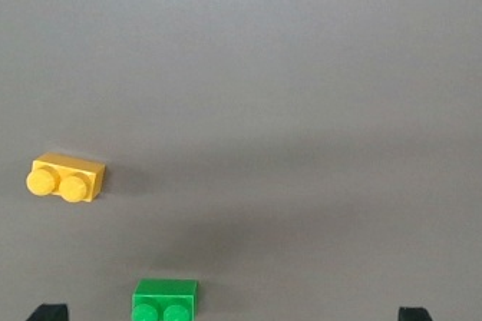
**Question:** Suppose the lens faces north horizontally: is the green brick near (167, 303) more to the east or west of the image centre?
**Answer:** west

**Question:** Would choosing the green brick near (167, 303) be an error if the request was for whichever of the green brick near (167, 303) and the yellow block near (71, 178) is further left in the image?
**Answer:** yes

